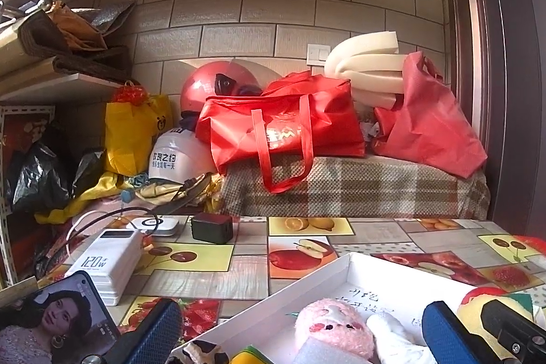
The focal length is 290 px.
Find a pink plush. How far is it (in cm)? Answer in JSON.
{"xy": [333, 333], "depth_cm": 19.7}
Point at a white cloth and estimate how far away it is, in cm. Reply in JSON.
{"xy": [403, 354], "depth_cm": 18.5}
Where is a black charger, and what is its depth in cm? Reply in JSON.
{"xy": [210, 226], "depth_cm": 45.2}
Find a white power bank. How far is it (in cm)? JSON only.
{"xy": [104, 259], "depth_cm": 28.1}
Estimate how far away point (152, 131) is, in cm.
73.6
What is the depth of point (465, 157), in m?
0.637
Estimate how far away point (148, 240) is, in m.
0.439
